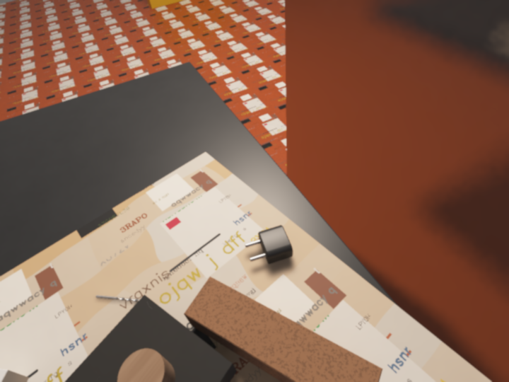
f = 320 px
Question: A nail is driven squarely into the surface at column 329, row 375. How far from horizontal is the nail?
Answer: roughly 90 degrees

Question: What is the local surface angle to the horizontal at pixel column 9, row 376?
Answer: roughly 90 degrees

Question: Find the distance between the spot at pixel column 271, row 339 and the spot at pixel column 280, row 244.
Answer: roughly 103 millimeters

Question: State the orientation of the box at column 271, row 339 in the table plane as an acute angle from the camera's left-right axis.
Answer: roughly 30 degrees

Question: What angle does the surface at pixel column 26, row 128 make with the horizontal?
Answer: roughly 0 degrees

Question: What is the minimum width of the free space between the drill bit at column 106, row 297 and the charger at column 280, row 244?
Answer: roughly 121 millimeters

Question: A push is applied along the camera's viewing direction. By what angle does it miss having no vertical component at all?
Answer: roughly 48 degrees

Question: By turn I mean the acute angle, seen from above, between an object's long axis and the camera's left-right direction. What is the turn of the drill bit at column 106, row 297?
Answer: roughly 7 degrees

